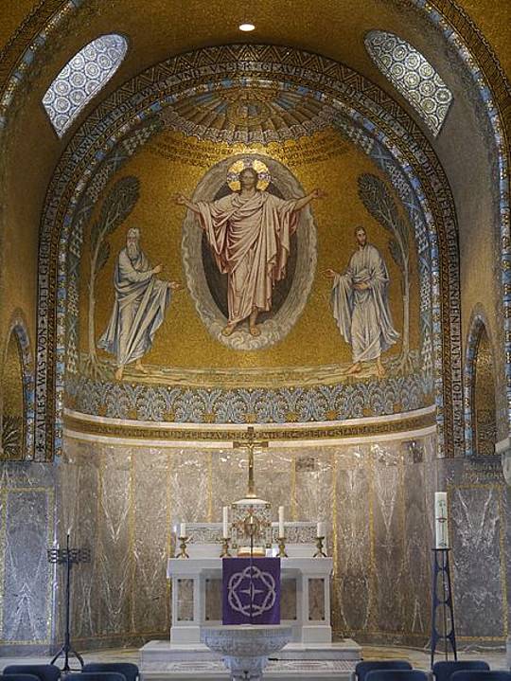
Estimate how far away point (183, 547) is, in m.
18.531
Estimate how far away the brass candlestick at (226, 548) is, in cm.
1865.6
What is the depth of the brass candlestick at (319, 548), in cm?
1862.5
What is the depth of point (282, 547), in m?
18.734
